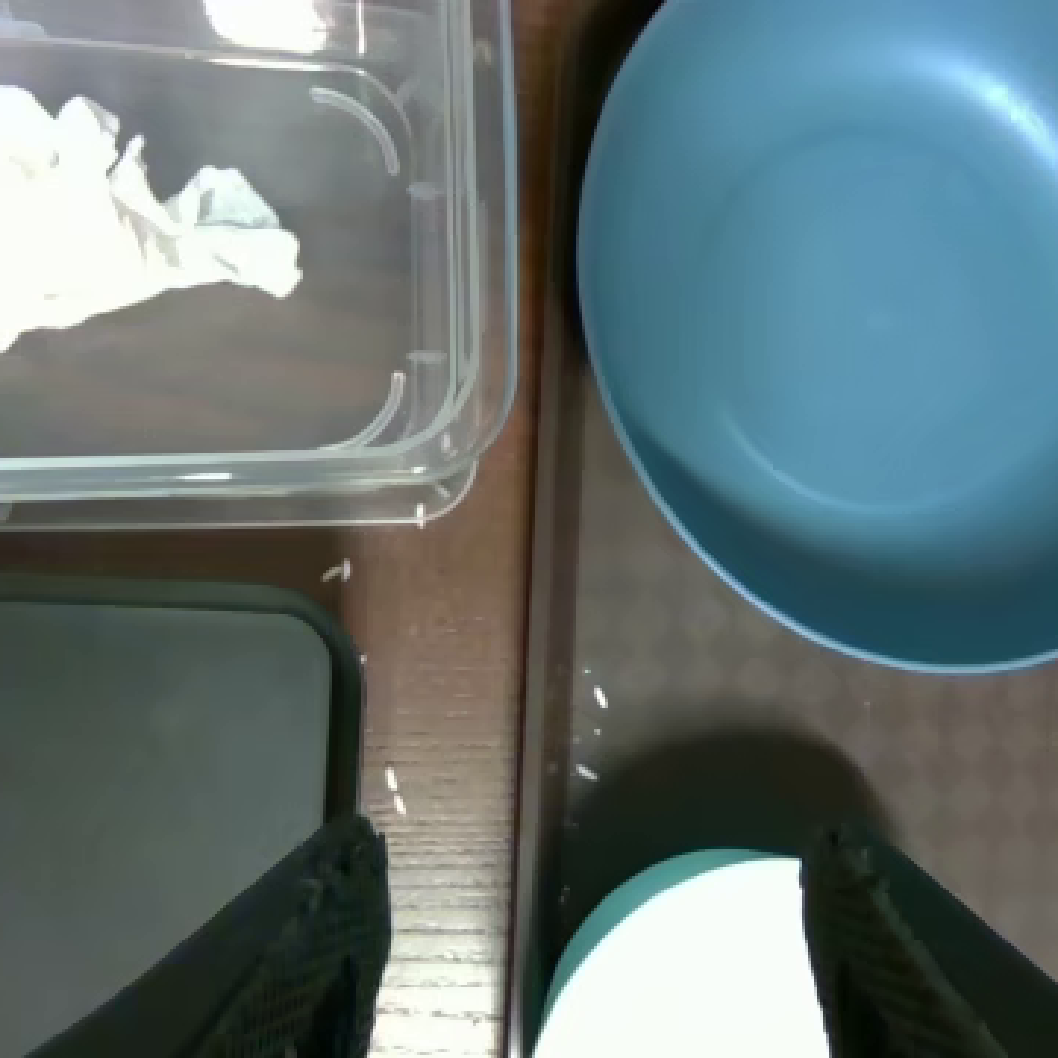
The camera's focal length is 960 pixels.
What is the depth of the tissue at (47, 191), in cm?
22.3
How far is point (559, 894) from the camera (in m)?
0.271
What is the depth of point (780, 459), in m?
0.285
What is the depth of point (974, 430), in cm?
29.7
